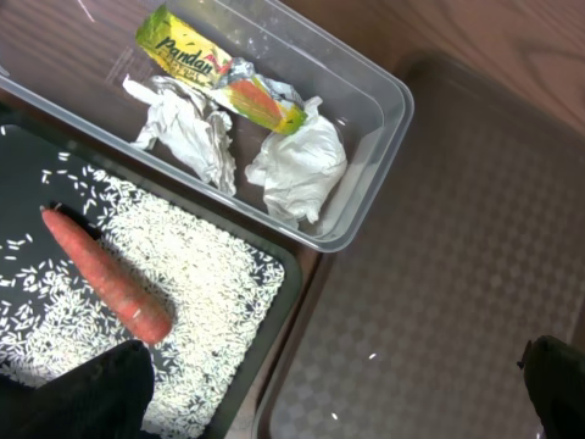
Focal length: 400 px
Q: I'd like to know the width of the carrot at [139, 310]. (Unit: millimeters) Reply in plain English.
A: 23 millimeters or so.
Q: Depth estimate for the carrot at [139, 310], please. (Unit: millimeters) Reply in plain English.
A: It's about 292 millimeters away.
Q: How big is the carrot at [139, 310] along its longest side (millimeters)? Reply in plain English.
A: Approximately 128 millimeters.
